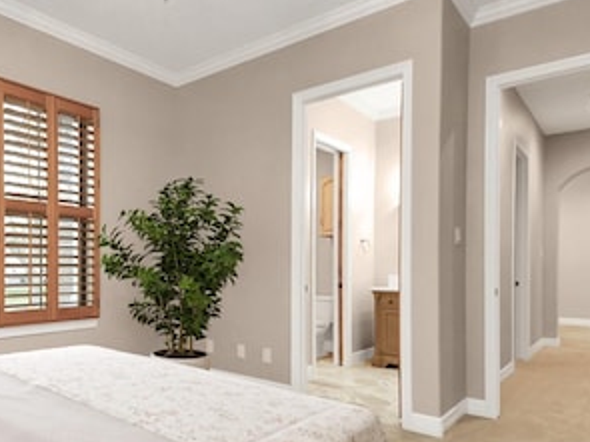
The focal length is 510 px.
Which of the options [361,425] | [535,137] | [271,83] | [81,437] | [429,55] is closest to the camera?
[81,437]

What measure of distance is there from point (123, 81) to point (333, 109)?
2.13 metres

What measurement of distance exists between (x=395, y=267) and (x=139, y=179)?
10.2 ft

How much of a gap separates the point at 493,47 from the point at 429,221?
4.58 ft

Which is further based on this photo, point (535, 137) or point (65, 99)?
point (535, 137)

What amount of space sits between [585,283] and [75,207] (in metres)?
8.74

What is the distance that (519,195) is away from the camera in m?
6.56

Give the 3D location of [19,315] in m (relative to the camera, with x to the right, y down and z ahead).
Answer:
(-1.95, 0.66, 3.24)

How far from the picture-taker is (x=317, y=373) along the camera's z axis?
17.0ft

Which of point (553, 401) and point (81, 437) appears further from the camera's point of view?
point (553, 401)

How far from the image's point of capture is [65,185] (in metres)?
3.74

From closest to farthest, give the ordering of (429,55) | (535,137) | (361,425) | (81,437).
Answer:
(81,437), (361,425), (429,55), (535,137)

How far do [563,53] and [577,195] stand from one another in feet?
22.1

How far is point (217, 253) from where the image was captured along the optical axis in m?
3.88

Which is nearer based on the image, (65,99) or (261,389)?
(261,389)

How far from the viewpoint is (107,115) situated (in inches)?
163

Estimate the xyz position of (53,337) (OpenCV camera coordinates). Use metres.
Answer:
(-1.82, 0.87, 3.48)

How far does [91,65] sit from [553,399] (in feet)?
15.0

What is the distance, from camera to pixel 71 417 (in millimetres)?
1407

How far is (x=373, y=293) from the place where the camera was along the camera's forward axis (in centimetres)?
577

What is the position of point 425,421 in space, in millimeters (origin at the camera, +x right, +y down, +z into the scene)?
(780, 1294, 3450)

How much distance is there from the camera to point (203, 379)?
197cm

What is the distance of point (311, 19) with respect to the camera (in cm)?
404
